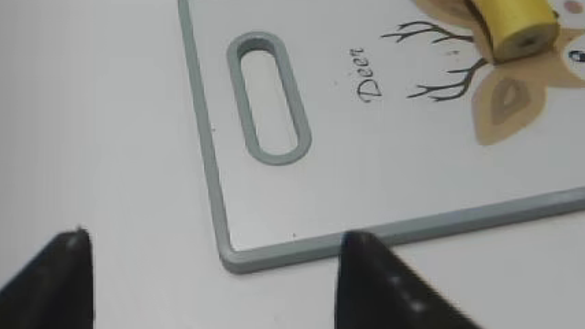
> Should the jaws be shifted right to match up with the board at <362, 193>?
Yes
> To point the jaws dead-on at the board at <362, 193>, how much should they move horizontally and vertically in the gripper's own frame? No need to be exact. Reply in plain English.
To line the gripper up with the board at <362, 193> in its own frame, it should move 9 cm to the right and 11 cm down.
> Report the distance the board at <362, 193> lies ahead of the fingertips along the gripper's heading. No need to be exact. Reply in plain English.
The remaining forward travel before the fingers are even with the board at <362, 193> is 23 cm.
